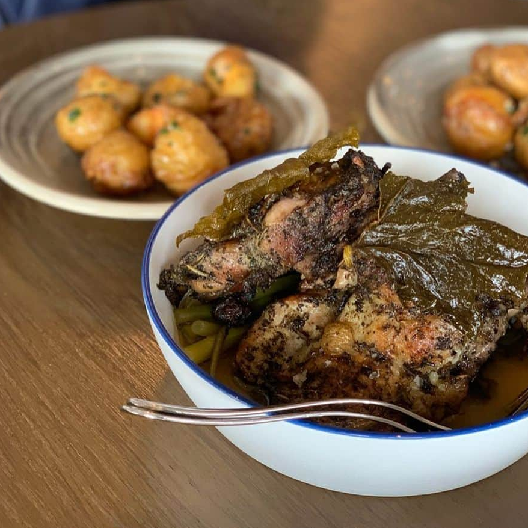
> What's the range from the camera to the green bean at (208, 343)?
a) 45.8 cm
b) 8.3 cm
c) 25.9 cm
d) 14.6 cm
a
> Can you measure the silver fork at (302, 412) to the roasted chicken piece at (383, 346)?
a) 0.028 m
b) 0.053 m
b
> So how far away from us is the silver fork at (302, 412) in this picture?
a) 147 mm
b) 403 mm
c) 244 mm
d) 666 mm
b
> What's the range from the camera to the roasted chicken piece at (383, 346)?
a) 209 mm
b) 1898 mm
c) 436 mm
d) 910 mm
c
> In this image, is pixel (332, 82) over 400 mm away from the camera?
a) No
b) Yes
b
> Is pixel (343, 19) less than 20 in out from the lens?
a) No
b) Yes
a
